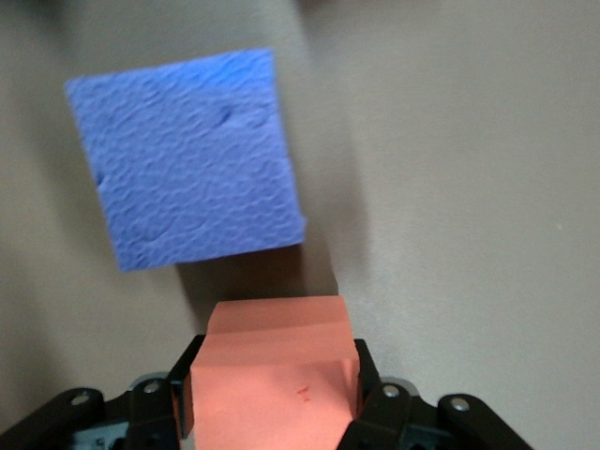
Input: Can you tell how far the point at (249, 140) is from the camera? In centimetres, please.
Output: 10.9
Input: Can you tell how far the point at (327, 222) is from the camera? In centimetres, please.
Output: 17.7
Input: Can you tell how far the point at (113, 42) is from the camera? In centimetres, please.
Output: 15.6
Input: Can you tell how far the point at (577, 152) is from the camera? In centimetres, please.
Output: 17.3
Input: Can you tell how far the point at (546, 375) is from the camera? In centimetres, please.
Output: 20.0
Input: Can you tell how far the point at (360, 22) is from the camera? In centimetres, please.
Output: 15.7
